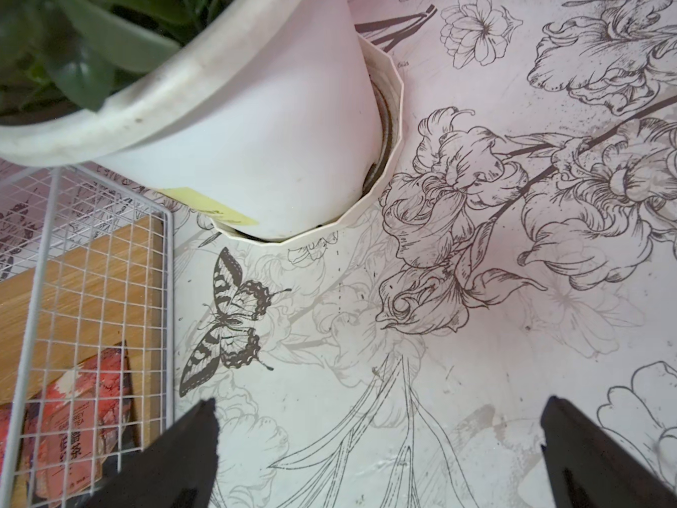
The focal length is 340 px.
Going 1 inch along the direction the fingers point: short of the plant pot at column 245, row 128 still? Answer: yes
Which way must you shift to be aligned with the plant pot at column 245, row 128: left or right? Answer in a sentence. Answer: From the hand's current position, the plant pot at column 245, row 128 is to the left.
